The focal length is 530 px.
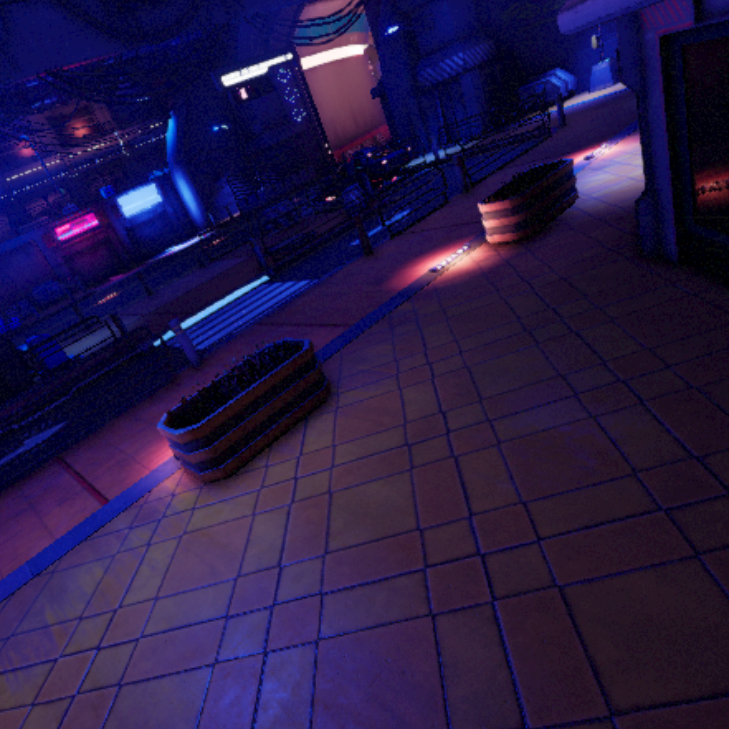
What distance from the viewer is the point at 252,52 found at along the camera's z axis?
40.2 m

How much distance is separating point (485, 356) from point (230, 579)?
13.4 feet

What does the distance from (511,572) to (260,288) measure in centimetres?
1380

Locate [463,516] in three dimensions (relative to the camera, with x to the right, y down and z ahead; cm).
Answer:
(83, 131, 446)

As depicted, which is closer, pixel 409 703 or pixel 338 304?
pixel 409 703

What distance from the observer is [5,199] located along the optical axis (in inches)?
1535

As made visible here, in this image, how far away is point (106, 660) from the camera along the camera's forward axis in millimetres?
4335

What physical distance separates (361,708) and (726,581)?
7.81 feet

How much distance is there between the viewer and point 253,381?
6830 mm

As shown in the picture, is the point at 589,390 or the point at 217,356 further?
the point at 217,356

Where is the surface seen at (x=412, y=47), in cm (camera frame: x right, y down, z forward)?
(236, -1625, 2899)

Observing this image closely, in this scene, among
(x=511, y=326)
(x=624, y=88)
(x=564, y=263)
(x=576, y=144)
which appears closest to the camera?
(x=511, y=326)

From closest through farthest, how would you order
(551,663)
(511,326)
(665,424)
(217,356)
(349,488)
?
1. (551,663)
2. (665,424)
3. (349,488)
4. (511,326)
5. (217,356)

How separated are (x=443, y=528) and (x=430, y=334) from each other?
4108mm

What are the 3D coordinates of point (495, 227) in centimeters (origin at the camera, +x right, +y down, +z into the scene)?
(247, -258, 1055)

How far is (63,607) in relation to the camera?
5213 millimetres

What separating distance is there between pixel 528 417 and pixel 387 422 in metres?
1.63

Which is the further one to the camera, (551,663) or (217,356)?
(217,356)

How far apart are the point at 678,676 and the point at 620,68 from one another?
685 centimetres

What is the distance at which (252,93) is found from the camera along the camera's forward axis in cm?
2729

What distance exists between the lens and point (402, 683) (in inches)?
130

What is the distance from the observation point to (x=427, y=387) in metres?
6.67

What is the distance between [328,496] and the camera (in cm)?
536
